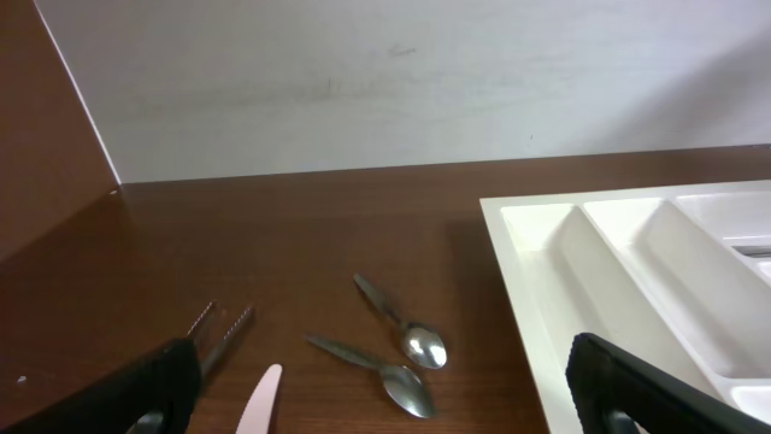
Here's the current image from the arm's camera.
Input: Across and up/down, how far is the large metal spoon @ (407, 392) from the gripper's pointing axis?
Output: Go 1.5 cm to the right and 15.3 cm down.
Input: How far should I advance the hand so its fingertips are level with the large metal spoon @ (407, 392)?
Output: 11.7 cm or so.
